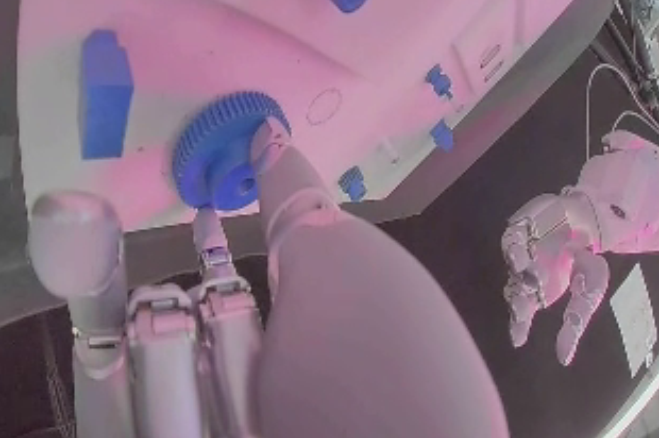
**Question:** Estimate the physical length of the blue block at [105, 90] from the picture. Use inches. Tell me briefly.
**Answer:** 1.2 inches, roughly.

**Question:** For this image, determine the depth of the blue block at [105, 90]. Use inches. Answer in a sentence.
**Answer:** The depth is 2.2 inches.

